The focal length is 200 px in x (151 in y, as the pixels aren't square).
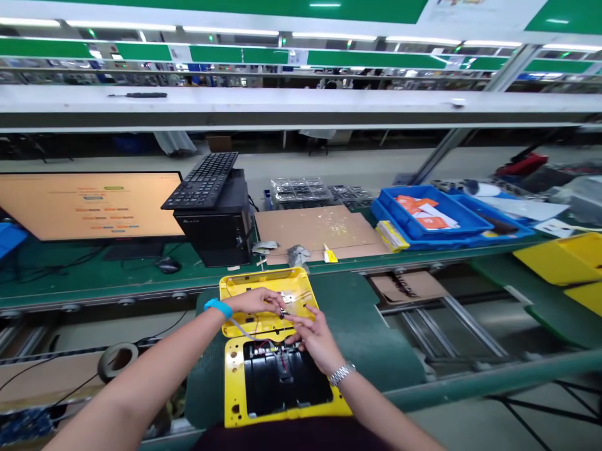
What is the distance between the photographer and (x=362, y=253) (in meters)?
0.845

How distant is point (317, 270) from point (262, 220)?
0.387 metres

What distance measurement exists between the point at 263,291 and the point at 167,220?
461 millimetres

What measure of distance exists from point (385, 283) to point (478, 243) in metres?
0.437

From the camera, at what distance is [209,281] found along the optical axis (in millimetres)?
653

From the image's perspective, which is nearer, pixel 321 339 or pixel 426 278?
pixel 321 339

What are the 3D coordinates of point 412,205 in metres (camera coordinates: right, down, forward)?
(0.500, -0.119, 0.976)

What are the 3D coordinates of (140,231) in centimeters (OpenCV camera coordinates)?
(-57.8, 2.9, 63.3)

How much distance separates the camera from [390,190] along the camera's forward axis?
0.968m

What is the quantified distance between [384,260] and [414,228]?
0.199 meters

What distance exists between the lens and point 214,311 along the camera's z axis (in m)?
0.359

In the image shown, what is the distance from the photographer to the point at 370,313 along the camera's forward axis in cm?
67.1

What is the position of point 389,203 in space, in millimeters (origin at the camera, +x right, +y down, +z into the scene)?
(389, -131, 949)

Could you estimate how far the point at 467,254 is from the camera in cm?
90.0

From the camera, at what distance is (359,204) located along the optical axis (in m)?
1.690

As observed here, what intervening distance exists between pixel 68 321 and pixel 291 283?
1.499m

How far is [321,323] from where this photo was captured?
0.423 metres

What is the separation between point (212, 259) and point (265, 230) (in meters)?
0.286

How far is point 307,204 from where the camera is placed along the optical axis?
162.3cm
